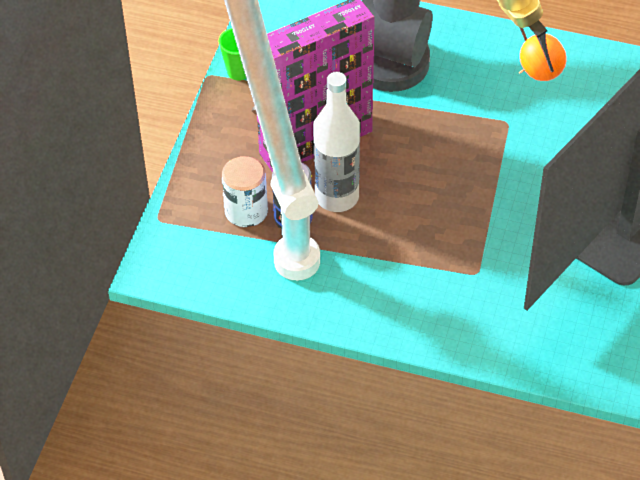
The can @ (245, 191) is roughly 0.07 meters across.
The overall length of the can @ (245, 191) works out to 0.12 meters.
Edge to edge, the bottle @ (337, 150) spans 0.07 meters.
